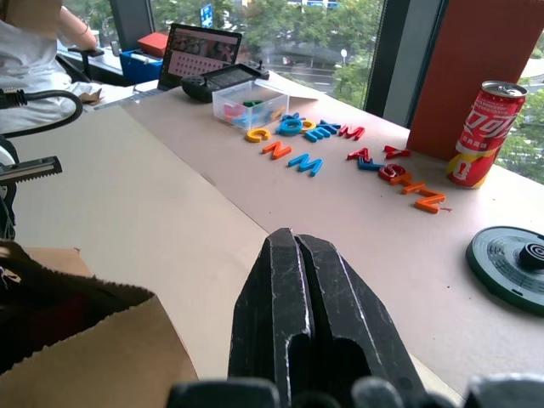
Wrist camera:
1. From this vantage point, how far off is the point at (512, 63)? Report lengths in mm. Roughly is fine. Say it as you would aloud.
four hundred twenty-four millimetres
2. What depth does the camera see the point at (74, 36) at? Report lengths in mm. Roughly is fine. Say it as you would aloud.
one thousand one hundred thirty-four millimetres
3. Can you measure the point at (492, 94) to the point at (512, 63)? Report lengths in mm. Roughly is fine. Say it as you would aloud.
sixty-seven millimetres
